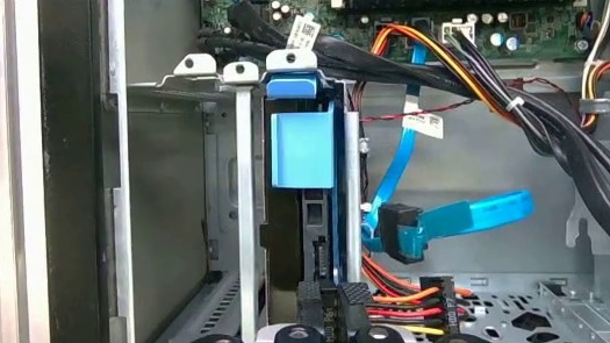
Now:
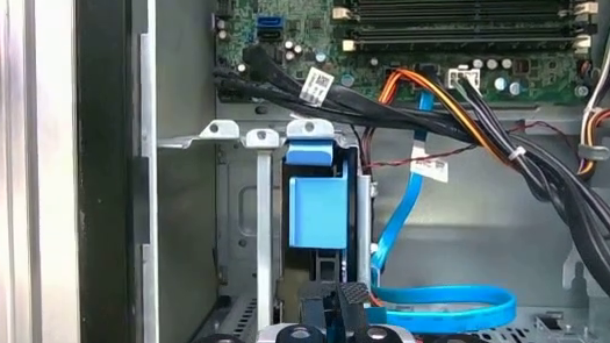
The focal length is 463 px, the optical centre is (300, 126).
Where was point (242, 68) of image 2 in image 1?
[228, 30]
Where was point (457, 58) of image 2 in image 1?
[450, 14]
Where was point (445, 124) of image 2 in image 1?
[439, 77]
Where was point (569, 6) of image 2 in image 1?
out of view
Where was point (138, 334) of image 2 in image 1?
[110, 284]
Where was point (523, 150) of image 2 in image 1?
[521, 100]
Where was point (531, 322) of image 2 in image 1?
[534, 289]
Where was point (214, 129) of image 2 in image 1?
[189, 64]
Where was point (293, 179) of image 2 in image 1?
[274, 115]
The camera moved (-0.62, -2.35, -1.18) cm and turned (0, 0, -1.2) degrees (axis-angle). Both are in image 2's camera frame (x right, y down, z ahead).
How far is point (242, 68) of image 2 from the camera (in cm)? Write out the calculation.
Same point in image 1: (228, 30)
Lens distortion: small
With the camera's turn undone = (228, 30) rotated by (0, 0, 1.2) degrees = (230, 29)
Parallax in y = 29 - 68 = -39 px
Pixels from centre = 29 - 126 = -97 px
Depth = (focal length · move down - pixels from centre · move ahead) / parallax = (463 · (-2.35) - (-97) · (-1.18)) / (-39) = (-1088.05 - 114.46) / (-39) = -1202.51 / (-39) = 30.8 cm
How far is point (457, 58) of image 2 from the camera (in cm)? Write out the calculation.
Same point in image 1: (450, 14)
Lens distortion: small
With the camera's turn undone = (450, 14) rotated by (0, 0, 1.2) degrees = (452, 17)
Parallax in y = 17 - 58 = -41 px
Pixels from centre = 17 - 126 = -109 px
Depth = (focal length · move down - pixels from centre · move ahead) / parallax = (463 · (-2.35) - (-109) · (-1.18)) / (-41) = (-1088.05 - 128.62) / (-41) = -1216.67 / (-41) = 29.7 cm
